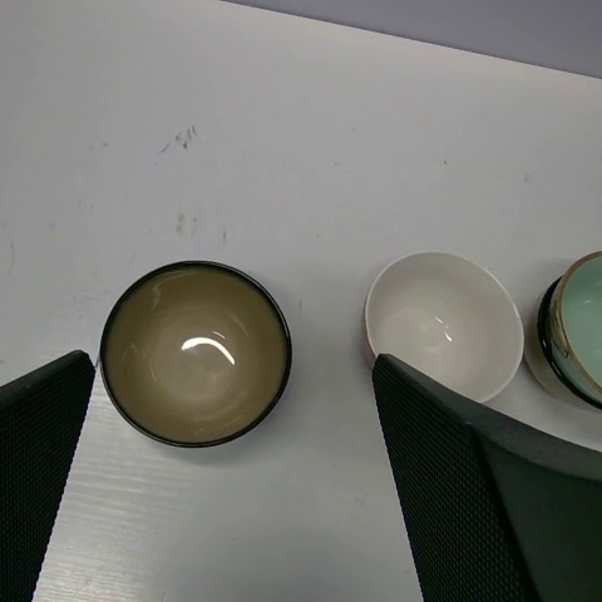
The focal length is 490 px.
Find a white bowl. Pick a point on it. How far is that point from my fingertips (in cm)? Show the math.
Where the fingertips would meet: pixel (230, 362), depth ≈ 14.9 cm
White bowl: pixel (437, 312), depth ≈ 39.5 cm
Ahead = object depth - fingertip depth = 39.5 - 14.9 = 24.6 cm
Right of the fingertips ≈ 15.6 cm
Down from the fingertips ≈ -1.1 cm
Straight-line distance = √(ahead² + right² + down²) = √(24.6² + 15.6² + (-1.1)²) = 29.2 cm
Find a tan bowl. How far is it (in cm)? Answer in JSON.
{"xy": [195, 354], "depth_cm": 36.8}
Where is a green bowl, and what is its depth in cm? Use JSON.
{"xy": [601, 304], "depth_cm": 38.0}
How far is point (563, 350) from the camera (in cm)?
32.9
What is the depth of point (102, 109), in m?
0.447
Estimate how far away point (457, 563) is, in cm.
8.8
